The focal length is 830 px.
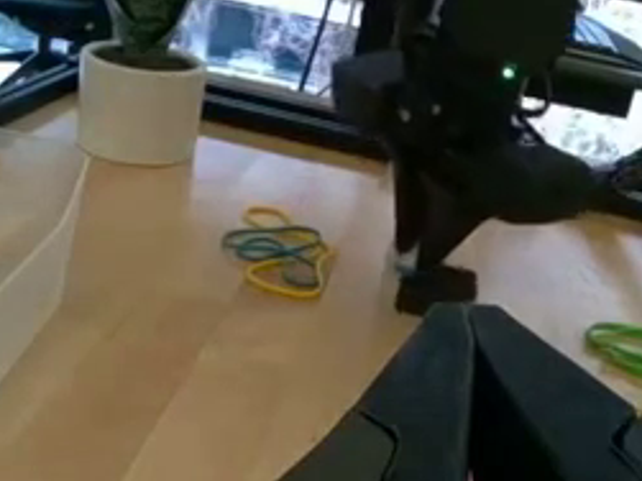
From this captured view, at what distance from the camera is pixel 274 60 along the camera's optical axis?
2.58 m

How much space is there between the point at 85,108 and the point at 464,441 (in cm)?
61.5

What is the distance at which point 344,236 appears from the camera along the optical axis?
0.59 m

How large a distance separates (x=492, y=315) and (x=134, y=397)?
309 mm

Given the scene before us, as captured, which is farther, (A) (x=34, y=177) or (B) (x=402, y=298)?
(A) (x=34, y=177)

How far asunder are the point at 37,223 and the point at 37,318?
4.88 inches

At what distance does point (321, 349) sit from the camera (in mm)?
448

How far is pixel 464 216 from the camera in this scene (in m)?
0.48

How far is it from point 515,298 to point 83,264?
10.72 inches

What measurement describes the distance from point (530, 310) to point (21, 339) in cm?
30.6

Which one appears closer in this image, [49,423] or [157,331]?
[49,423]

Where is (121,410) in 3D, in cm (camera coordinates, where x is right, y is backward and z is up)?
(-8.7, -37.3, -7.4)

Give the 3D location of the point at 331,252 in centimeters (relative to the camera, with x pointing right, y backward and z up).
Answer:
(0.8, -56.0, -0.7)

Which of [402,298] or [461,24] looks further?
[402,298]

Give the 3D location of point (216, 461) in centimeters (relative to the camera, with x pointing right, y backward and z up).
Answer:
(-4.3, -35.4, -9.2)

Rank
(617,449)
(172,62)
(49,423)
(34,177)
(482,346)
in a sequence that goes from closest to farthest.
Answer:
1. (617,449)
2. (482,346)
3. (49,423)
4. (34,177)
5. (172,62)

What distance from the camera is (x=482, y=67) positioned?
15.13 inches

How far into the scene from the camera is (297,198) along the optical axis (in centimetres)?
63.7

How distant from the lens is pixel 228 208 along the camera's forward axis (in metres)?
0.59

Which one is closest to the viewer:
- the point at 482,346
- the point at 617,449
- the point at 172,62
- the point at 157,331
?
the point at 617,449

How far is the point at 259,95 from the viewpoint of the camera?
32.12 inches

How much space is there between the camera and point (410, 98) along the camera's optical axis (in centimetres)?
42.4

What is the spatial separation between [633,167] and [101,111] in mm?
462
